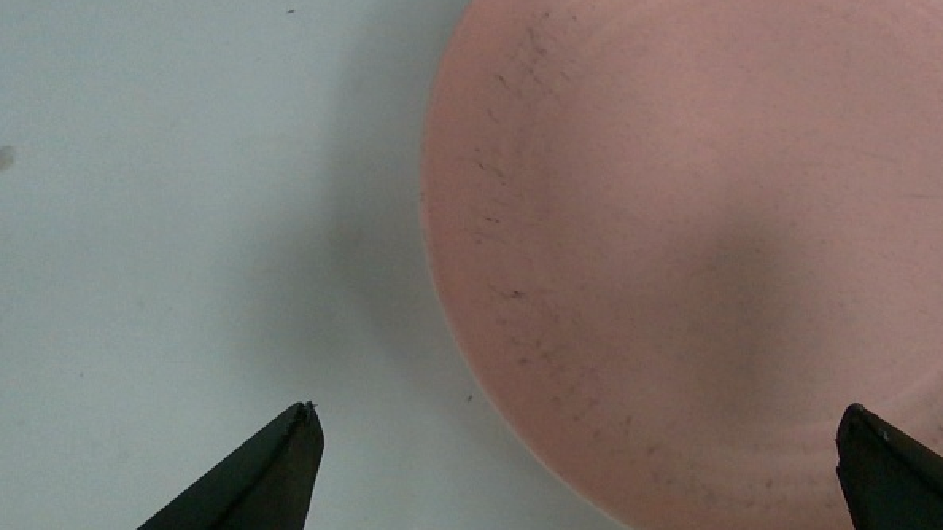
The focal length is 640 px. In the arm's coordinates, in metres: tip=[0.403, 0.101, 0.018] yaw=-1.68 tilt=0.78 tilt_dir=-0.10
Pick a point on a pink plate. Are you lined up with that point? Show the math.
Pink plate: pixel (722, 139)
Spot straight below the gripper: (539, 421)
Offset right in the image ≈ 0.062 m
Offset up in the image ≈ 0.094 m
Image right, in the arm's axes = (cos(yaw), sin(yaw)) = (cos(-1.68), sin(-1.68)) = (-0.109, -0.994)
Image up, in the arm's axes = (-sin(yaw), cos(yaw)) = (0.994, -0.109)
Move = offset right · image right + offset up · image up = 0.062 · (-0.109, -0.994) + 0.094 · (0.994, -0.109) = (0.087, -0.072) m
New position = tip + move = (0.403, 0.101) + (0.087, -0.072) = (0.490, 0.029) m
Length of the move = √(0.087² + (-0.072)²) = 0.113 m
Lined up (within 0.02 m)? 0.113 ≥ 0.02, so no
